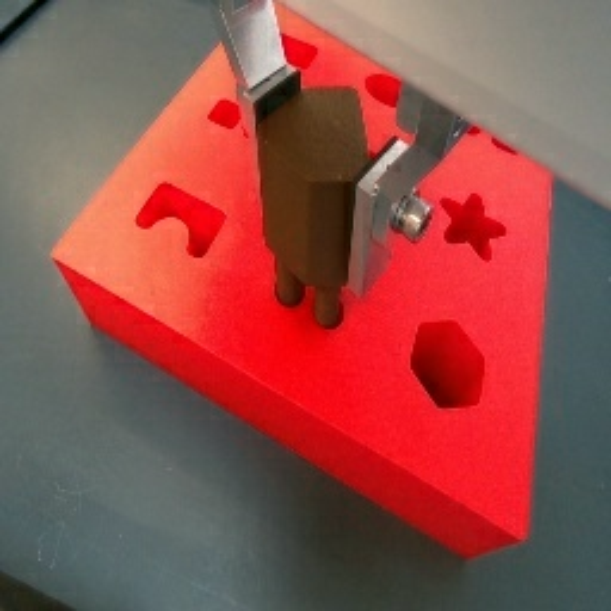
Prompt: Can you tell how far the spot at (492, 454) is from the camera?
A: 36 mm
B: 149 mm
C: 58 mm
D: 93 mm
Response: B: 149 mm

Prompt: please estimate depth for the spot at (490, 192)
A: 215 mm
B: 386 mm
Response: A: 215 mm

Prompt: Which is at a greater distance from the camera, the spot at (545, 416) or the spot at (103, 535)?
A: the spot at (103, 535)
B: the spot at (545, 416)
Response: B: the spot at (545, 416)

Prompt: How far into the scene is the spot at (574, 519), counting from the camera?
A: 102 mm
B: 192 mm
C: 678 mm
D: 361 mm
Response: B: 192 mm

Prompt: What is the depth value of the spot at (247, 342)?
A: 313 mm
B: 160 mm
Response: B: 160 mm

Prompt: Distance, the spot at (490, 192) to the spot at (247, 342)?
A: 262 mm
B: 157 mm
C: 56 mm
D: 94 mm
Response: B: 157 mm

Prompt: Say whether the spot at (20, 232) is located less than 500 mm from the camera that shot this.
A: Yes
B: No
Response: A: Yes

